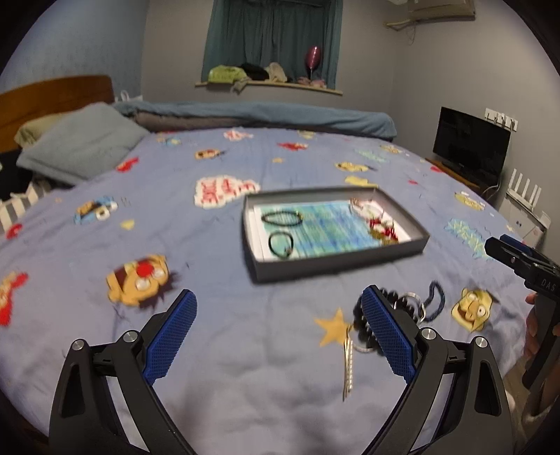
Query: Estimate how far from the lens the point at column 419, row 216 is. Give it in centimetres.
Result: The camera sees the point at column 419, row 216 at a depth of 43.3 cm.
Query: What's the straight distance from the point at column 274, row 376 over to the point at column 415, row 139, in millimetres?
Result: A string stretched from the point at column 274, row 376 to the point at column 415, row 139 would measure 2371 mm.
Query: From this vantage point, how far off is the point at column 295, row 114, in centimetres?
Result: The depth of the point at column 295, row 114 is 113.9 cm.
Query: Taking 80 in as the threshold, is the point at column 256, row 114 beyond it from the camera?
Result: No.
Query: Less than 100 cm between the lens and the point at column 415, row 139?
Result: No.
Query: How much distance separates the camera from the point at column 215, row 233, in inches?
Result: Seen from the camera, the point at column 215, row 233 lies at a depth of 13.5 in.
